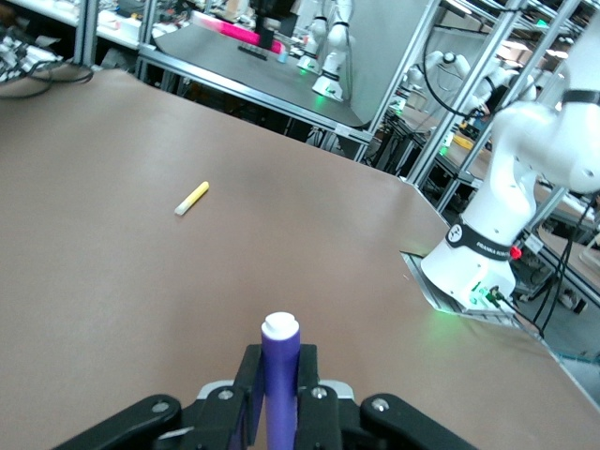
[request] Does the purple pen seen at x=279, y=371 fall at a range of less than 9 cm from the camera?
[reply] No.
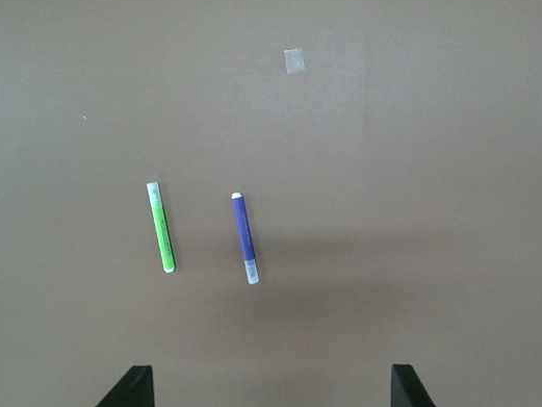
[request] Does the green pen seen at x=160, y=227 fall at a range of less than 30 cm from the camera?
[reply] No.
